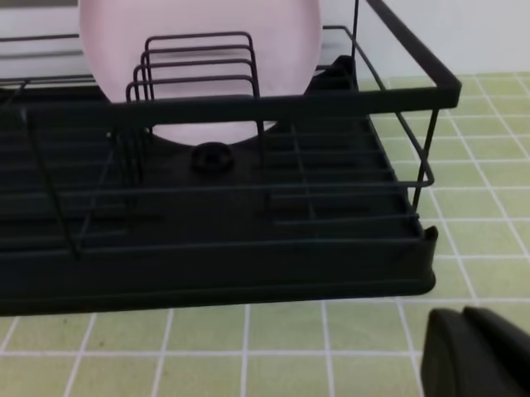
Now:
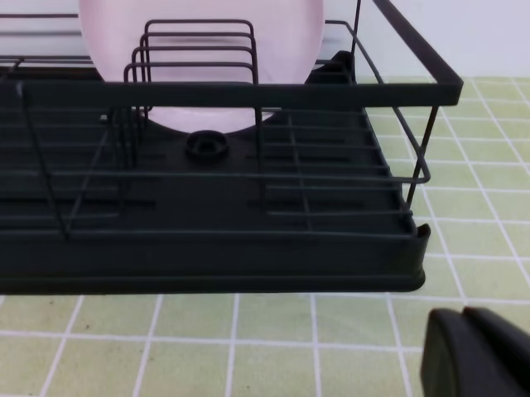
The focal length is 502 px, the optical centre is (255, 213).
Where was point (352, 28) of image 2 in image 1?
[351, 32]
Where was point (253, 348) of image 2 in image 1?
[266, 359]
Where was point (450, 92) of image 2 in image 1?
[450, 95]
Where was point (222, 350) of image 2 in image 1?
[234, 361]
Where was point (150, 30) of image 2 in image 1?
[150, 47]
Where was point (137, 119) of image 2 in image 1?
[141, 135]
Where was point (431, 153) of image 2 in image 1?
[437, 153]
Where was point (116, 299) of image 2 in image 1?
[128, 315]
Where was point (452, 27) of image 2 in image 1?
[452, 26]
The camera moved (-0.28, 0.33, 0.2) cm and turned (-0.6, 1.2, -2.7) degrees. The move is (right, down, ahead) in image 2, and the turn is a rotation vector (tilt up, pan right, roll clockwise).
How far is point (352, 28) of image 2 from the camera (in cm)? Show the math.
Match in image 1: (351, 32)
Lens distortion: small
Corrected for the turn = (351, 32) rotated by (0.6, -1.2, 2.7) degrees = (349, 31)
Shift in x = 349 - 352 = -3 px, too small to triangulate
Estimated depth ~ 56.0 cm
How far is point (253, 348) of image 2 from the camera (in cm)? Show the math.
Match in image 1: (266, 359)
Lens distortion: small
Corrected for the turn = (266, 359) rotated by (0.6, -1.2, 2.7) degrees = (249, 353)
Shift in y = 353 - 348 = 5 px, too small to triangulate
Estimated depth ~ 29.5 cm
